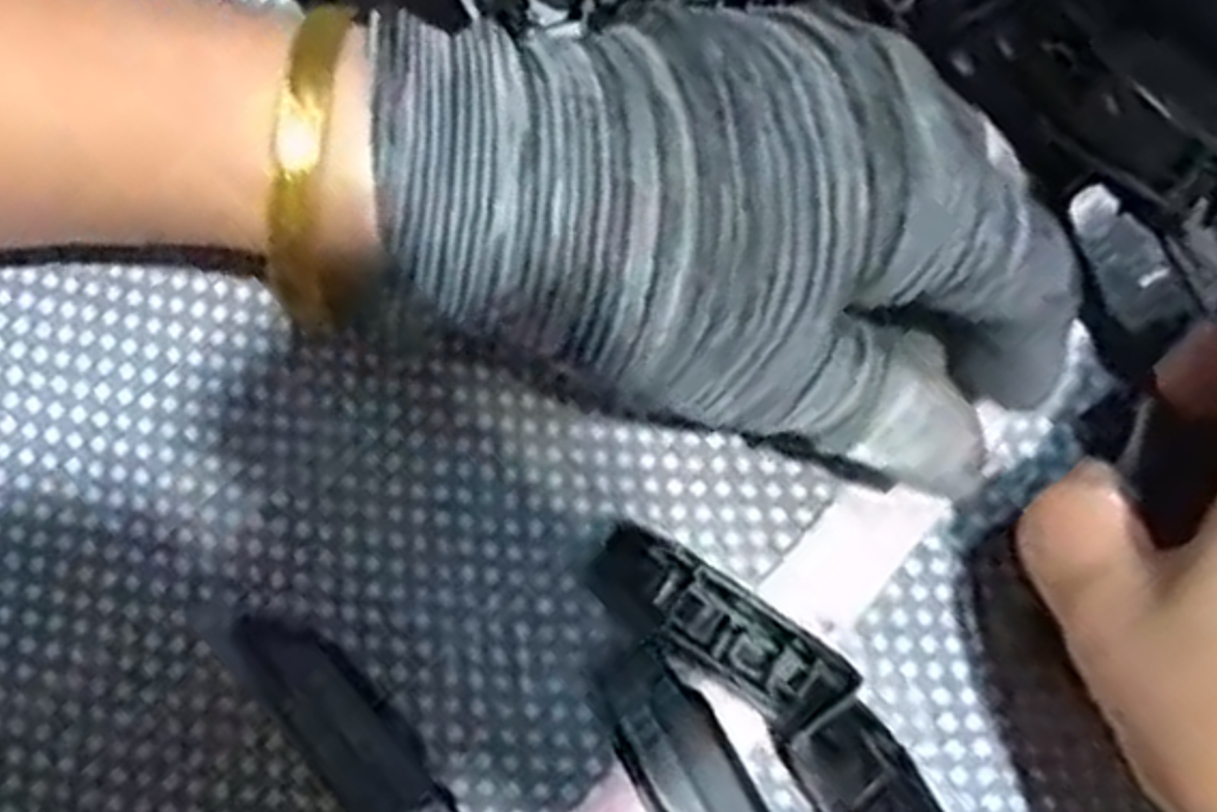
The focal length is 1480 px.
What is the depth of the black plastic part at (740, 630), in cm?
29.7
